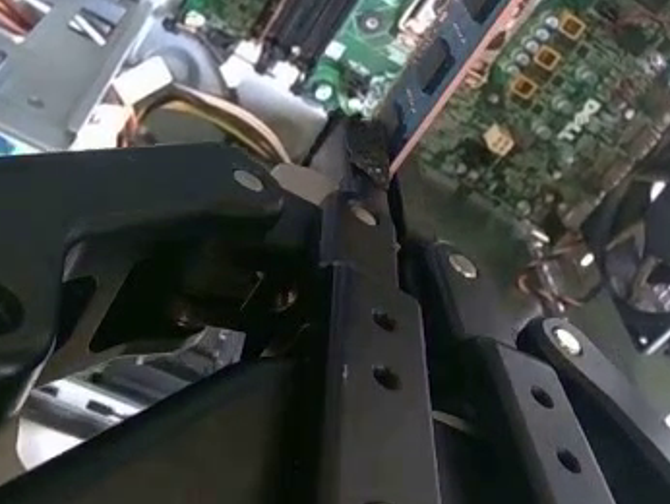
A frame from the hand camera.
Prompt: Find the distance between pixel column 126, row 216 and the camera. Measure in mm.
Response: Around 91 mm

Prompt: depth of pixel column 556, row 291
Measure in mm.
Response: Around 391 mm

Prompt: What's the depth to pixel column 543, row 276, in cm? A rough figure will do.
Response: Around 40 cm

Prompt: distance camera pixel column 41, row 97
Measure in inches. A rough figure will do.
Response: Around 10 in

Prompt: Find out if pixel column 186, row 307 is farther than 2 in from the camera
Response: Yes

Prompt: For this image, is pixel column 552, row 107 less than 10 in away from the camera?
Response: No

